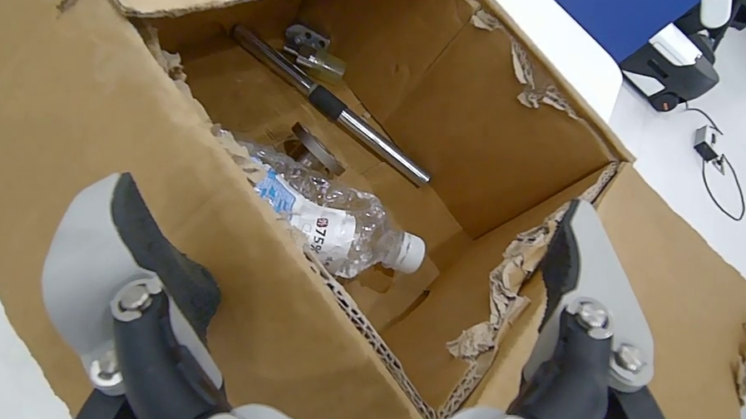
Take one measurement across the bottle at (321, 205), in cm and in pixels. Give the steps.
Real size ≈ 12.9 cm
Edges: (254, 143), (388, 267)
Apparent size = √((388 - 254)² + (267 - 143)²) = 183 px
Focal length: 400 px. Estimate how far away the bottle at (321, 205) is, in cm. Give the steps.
Depth = focal length · real size / apparent size = 400 · 12.9 / 183 = 28.2 cm
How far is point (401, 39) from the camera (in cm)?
34.1
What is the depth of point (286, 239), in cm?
12.8
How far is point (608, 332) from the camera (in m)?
0.08
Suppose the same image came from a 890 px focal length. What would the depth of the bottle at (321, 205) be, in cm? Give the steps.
Depth = focal length · real size / apparent size = 890 · 12.9 / 183 = 62.7 cm
